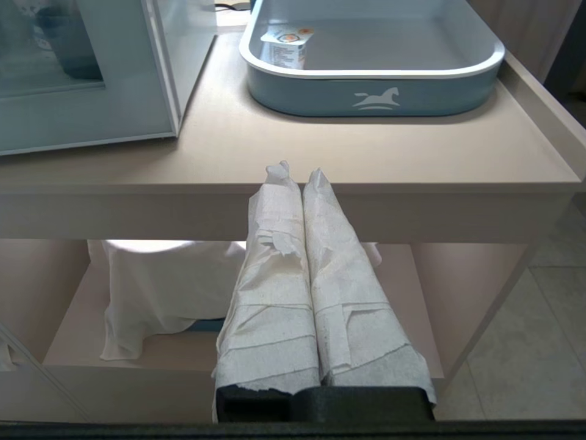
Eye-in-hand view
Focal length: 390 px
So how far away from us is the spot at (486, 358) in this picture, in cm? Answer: 125.7cm
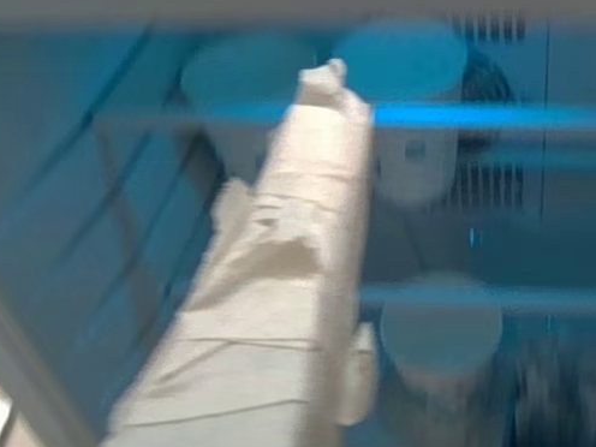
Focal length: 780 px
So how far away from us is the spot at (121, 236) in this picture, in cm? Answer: 42.0cm
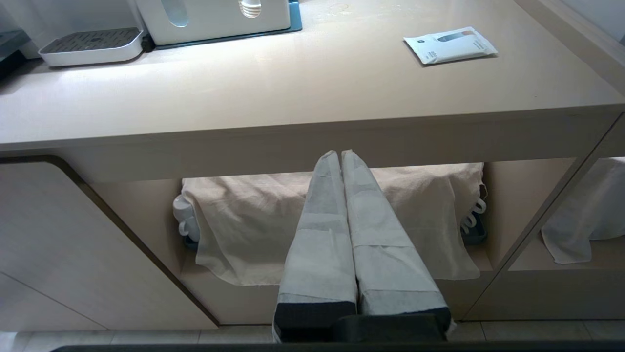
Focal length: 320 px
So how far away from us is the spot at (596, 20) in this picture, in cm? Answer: 49.3cm
